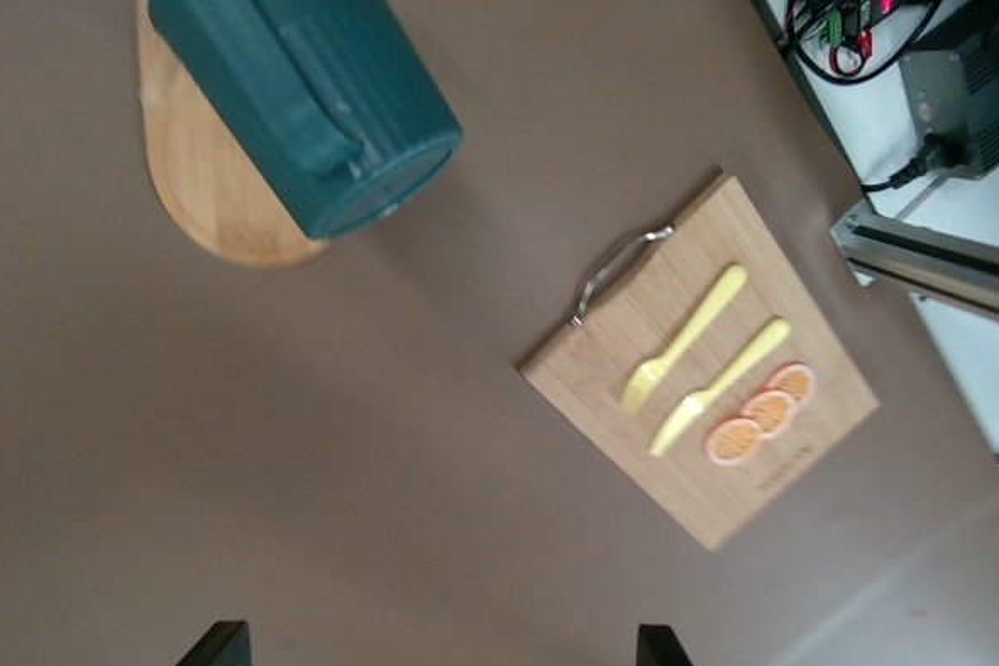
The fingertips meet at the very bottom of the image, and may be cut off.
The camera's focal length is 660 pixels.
**Question:** The gripper should point straight at the cup at <302, 102>. How far must it move in each in-plane direction in mm?
**Answer:** Move 49 millimetres to the left and 158 millimetres up to align with the cup at <302, 102>.

**Question:** Along the approach vector, what's the offset from the TCP to the cup at <302, 102> in mm?
**Answer:** 61 millimetres or so.

